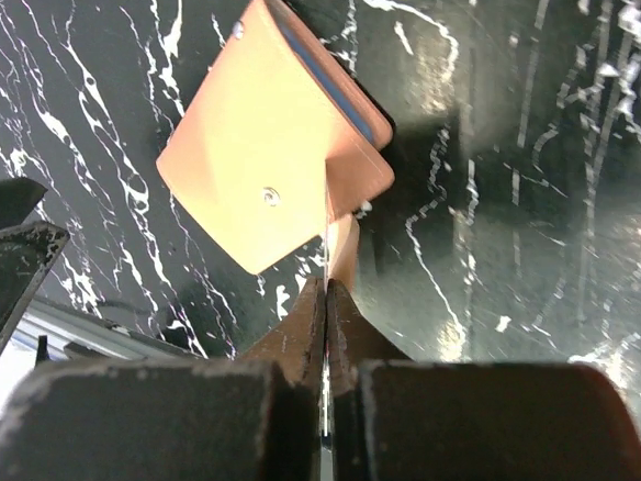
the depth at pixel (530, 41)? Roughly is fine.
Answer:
Estimated at 0.12 m.
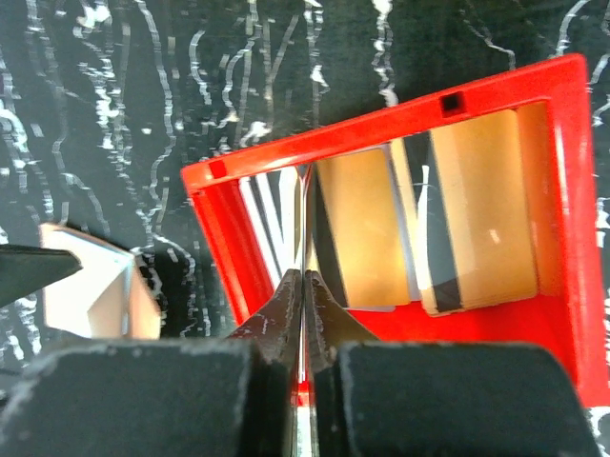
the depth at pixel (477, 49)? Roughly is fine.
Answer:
Estimated at 0.17 m.
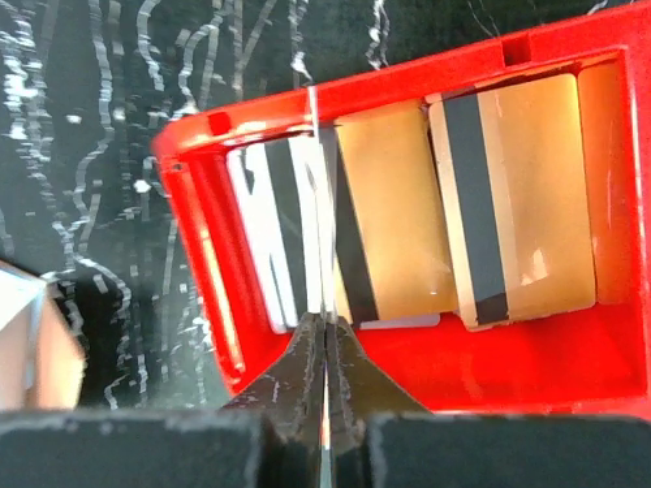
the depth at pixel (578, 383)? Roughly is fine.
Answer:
Estimated at 0.16 m.
